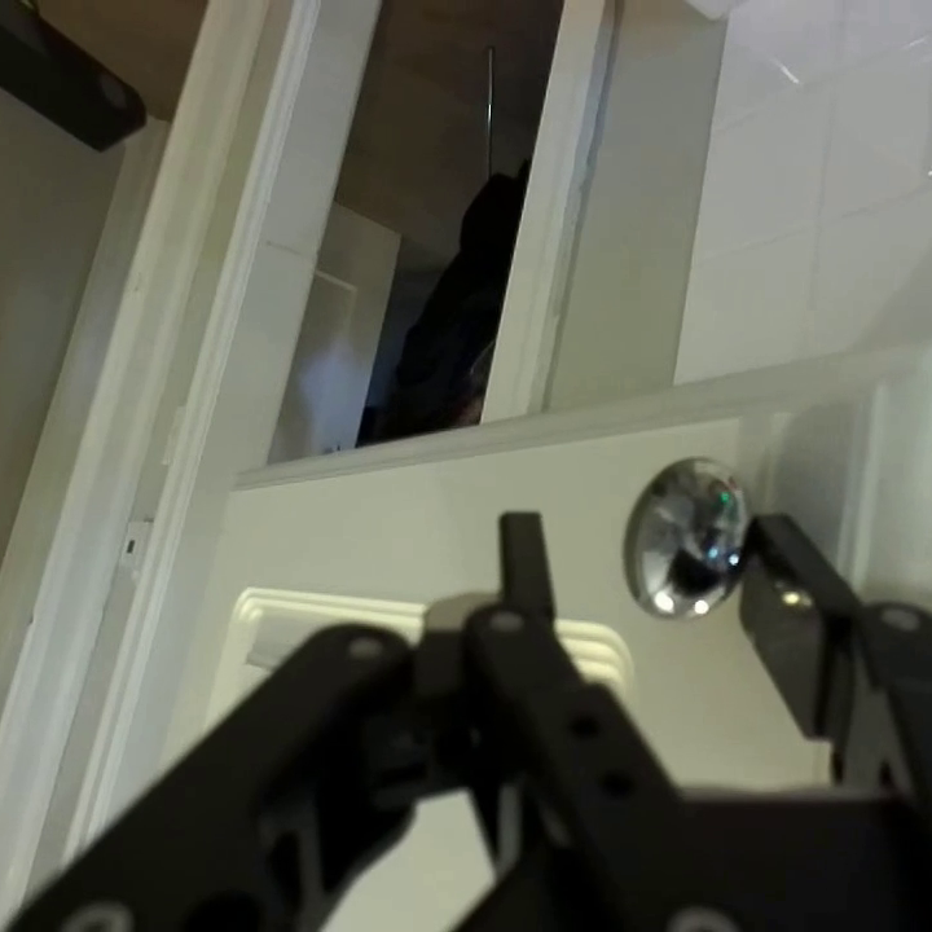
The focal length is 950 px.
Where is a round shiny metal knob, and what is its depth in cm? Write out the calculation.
Location: (690, 519)
Edge pixels: (671, 618), (700, 459)
Size in pixels = sqrt((700 - 671)**2 + (618 - 459)**2) = 162 px
Physical size ~ 3.1 cm
Depth = focal length * physical size / size in pixels = 950 * 3.1 / 162 = 18.2 cm
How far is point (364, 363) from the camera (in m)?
3.46
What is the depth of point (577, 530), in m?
0.23
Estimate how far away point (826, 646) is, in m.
0.13
